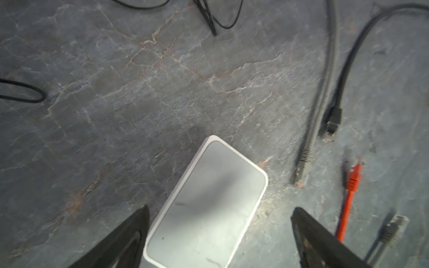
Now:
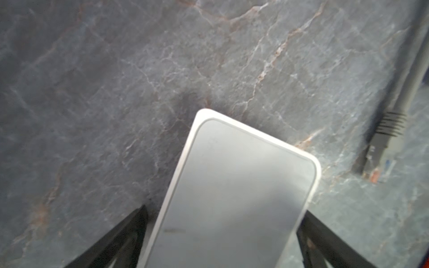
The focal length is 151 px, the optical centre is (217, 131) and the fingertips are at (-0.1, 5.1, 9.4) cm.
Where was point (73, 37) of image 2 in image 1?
[135, 85]
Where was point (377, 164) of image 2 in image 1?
[300, 178]
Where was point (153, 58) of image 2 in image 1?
[181, 104]
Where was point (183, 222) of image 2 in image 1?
[188, 200]
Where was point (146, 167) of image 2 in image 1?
[166, 171]
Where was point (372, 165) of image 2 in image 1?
[299, 178]
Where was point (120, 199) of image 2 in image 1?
[143, 193]
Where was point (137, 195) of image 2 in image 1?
[156, 191]
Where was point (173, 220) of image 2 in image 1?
[182, 198]
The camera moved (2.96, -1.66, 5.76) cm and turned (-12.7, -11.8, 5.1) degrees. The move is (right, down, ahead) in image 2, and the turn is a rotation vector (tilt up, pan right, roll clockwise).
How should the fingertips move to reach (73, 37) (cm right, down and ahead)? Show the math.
Match in image 1: (135, 85)
Lens distortion: small
Corrected for the turn = (135, 85) rotated by (12.7, 11.8, -5.1) degrees = (161, 58)
Parallax in x = 161 - 73 = 88 px
Pixels from centre = 161 - 217 = -56 px
Depth = (focal length * move right - pixels from centre * move ahead) / parallax = (151 * 2.96 - (-56) * 5.76) / 88 = (446.96 - (-322.56)) / 88 = 769.52 / 88 = 8.7 cm
Right of the camera ~ -8.3 cm
Down from the camera ~ -5.1 cm
Offset = (right, down, depth) - fingertips = (-8.3, -5.1, 8.7) - (-0.1, 5.1, 9.4) = (-8.2, -10.2, -0.7) cm
If I closed now, would that point be between the fingertips? no
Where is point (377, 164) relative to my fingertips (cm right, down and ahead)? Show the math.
Match in image 1: (300, 178)
Lens distortion: small
Corrected for the turn = (300, 178) rotated by (12.7, 11.8, -5.1) degrees = (345, 138)
Parallax in x = 345 - 377 = -32 px
Pixels from centre = 345 - 217 = 128 px
Depth = (focal length * move right - pixels from centre * move ahead) / parallax = (151 * 2.96 - 128 * 5.76) / (-32) = (446.96 - 737.28) / (-32) = -290.32 / (-32) = 9.1 cm
Right of the camera ~ 9.6 cm
Down from the camera ~ 1.8 cm
Offset = (right, down, depth) - fingertips = (9.6, 1.8, 9.1) - (-0.1, 5.1, 9.4) = (9.7, -3.3, -0.3) cm
If I closed now, would that point be between the fingertips? no
